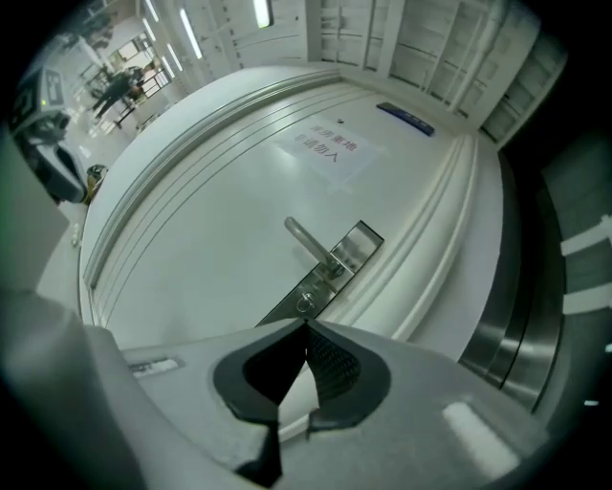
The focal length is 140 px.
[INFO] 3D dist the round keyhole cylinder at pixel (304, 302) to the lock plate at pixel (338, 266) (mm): 97
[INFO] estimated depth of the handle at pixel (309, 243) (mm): 239
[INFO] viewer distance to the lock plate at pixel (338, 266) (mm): 226
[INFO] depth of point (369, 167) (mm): 360
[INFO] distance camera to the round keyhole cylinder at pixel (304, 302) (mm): 258
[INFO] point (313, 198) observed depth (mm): 338
